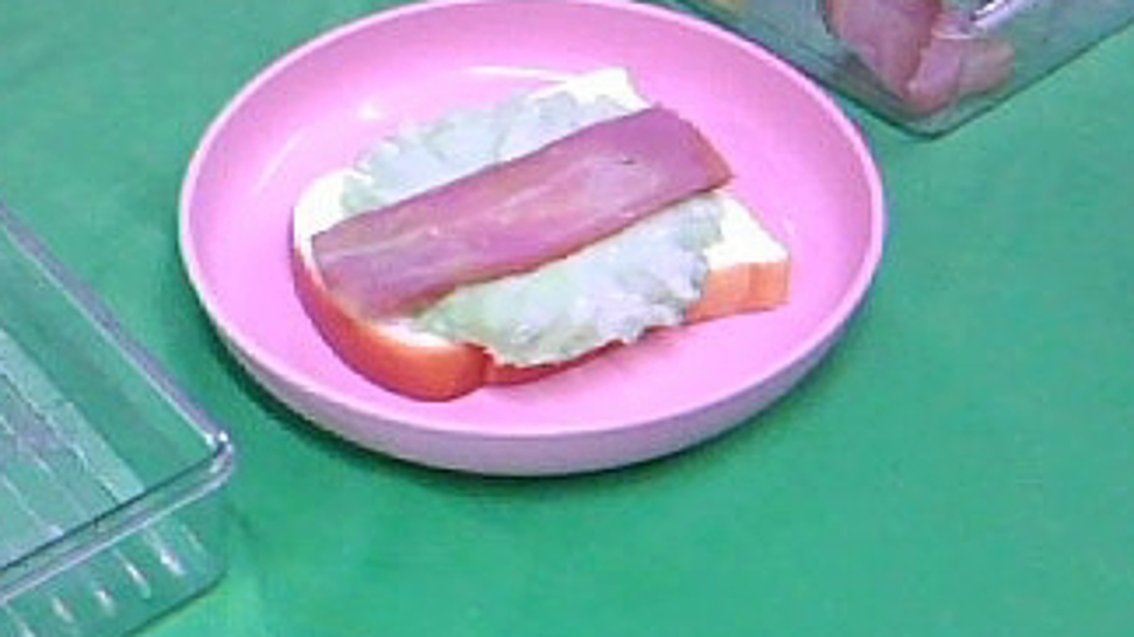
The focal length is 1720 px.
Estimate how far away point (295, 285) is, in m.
0.53
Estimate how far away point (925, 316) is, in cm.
52.6
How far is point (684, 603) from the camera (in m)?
0.46
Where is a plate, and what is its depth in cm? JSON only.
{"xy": [393, 68], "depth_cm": 58.2}
